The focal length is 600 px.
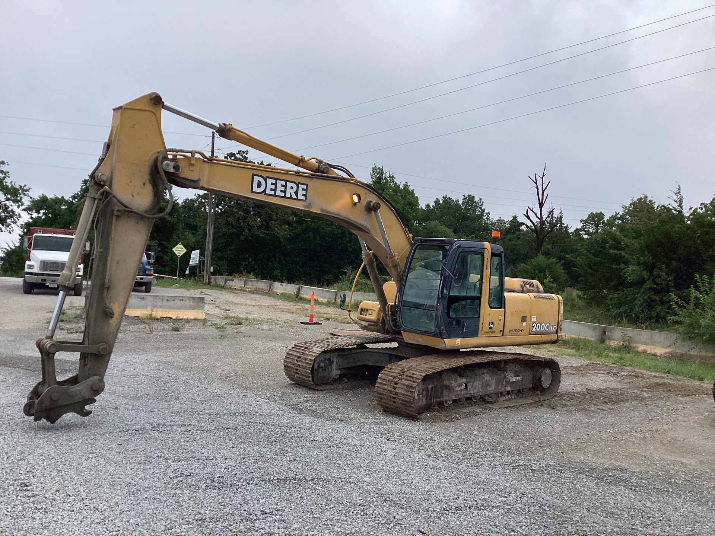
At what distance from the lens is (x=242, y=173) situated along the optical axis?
708cm

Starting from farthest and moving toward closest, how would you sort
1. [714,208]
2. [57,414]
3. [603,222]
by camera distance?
[603,222] → [714,208] → [57,414]

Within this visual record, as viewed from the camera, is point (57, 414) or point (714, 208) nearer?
point (57, 414)

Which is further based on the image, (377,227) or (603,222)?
(603,222)

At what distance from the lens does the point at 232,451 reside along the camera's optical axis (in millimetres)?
5727

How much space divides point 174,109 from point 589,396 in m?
7.57

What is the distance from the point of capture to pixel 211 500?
15.0 feet

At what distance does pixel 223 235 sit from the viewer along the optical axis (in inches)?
1812

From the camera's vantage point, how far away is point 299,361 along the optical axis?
891 cm

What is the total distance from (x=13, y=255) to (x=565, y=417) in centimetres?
5453

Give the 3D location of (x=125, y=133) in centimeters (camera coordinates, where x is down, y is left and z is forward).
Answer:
(-140, 240, 622)

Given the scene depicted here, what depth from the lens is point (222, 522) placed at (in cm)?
419

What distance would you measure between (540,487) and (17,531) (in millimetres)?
4080

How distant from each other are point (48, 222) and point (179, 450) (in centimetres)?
5916

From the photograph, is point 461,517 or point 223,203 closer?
point 461,517

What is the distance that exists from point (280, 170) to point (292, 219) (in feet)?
131

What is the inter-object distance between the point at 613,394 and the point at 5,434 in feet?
28.6

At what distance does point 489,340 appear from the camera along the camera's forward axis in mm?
8539

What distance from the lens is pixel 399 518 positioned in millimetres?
4453

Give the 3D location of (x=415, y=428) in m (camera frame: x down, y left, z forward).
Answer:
(1.91, -0.69, 7.13)

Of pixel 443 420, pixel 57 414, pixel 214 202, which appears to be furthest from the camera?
pixel 214 202

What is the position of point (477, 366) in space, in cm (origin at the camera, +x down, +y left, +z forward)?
(142, -174, 865)

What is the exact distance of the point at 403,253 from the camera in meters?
8.70
